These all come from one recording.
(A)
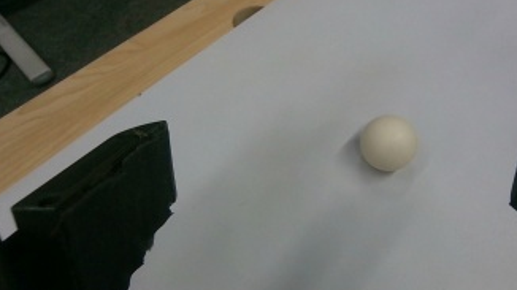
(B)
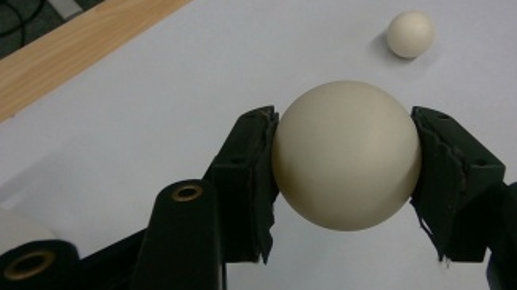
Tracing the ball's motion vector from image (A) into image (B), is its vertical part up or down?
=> up
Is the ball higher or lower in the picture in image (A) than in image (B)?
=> lower
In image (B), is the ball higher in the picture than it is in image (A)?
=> yes
